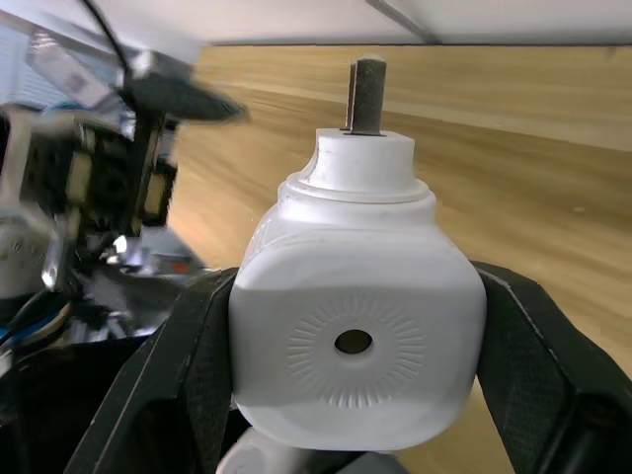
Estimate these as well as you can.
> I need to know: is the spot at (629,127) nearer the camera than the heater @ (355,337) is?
no
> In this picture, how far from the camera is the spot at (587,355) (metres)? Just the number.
0.06
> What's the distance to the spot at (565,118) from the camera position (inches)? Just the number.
9
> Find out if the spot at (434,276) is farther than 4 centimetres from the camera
yes
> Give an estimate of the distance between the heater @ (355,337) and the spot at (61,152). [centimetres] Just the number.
16
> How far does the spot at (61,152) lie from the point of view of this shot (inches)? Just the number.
7
